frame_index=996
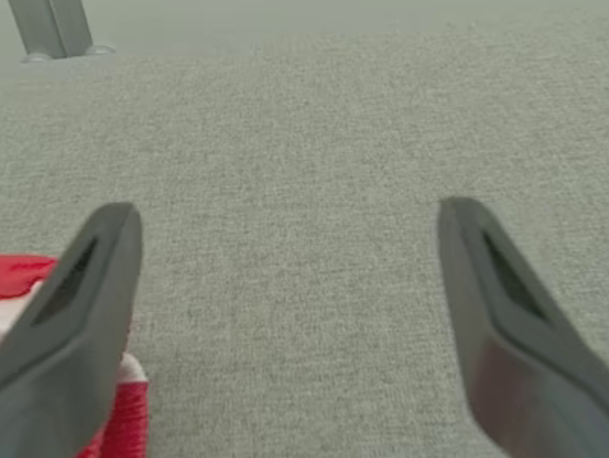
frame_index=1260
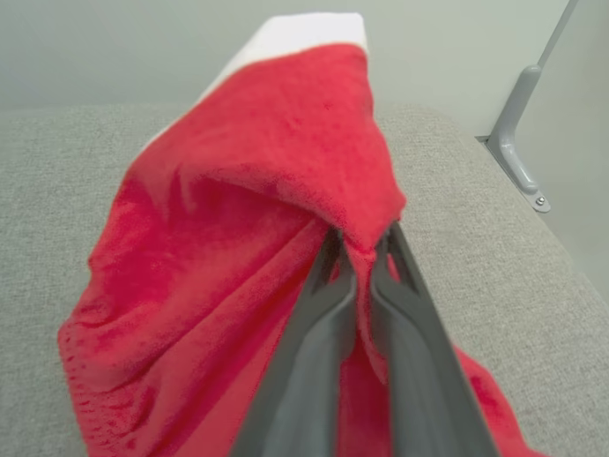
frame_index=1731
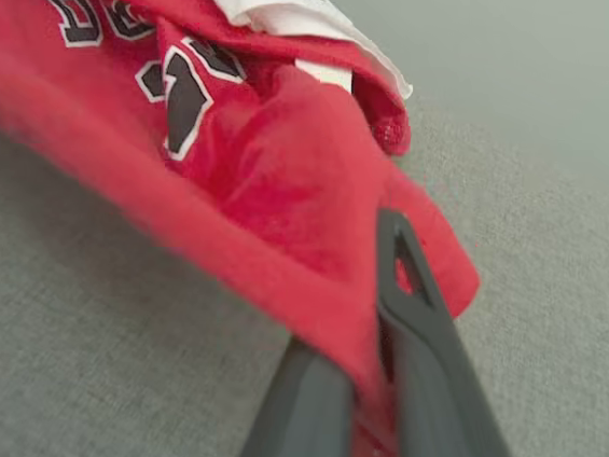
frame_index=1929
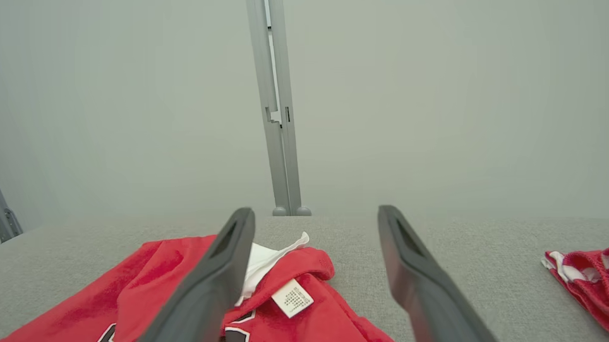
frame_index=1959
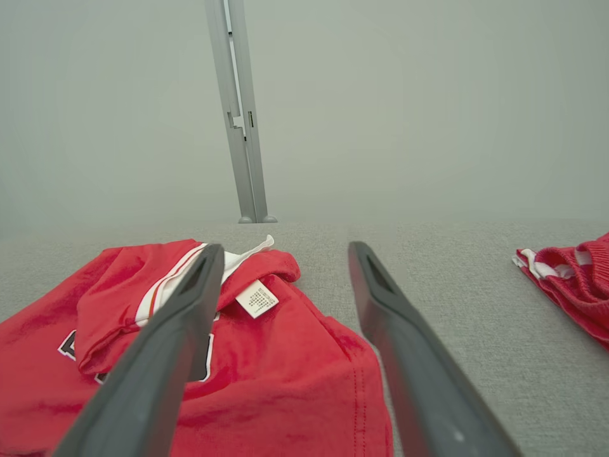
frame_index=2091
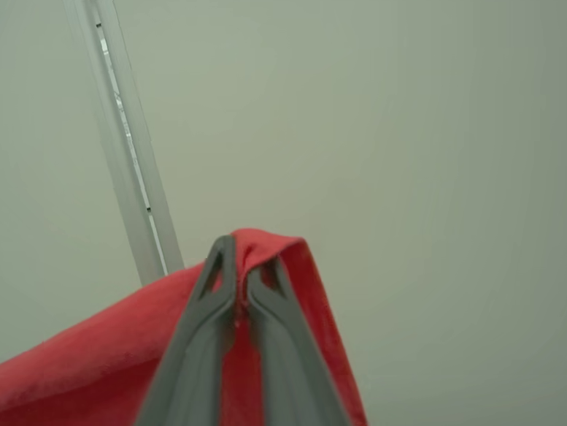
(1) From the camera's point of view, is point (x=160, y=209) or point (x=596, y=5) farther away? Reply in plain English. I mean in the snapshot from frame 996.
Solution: The more distant is point (x=596, y=5).
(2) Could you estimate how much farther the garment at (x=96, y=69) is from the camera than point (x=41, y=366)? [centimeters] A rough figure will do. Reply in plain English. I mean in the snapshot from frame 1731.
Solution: That's about 5 cm.
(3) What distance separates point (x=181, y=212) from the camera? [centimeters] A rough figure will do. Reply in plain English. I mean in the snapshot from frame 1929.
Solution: That's 91 cm.
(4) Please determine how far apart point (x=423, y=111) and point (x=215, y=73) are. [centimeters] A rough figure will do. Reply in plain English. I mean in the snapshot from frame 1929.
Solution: Approximately 49 cm.
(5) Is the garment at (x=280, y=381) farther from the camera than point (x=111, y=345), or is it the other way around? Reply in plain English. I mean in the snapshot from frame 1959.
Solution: Point (x=111, y=345) is the farther one.
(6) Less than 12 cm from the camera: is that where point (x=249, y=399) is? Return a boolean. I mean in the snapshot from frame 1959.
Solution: False
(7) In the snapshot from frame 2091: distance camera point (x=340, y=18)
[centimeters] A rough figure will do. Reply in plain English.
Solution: Point (x=340, y=18) sits about 52 cm away.
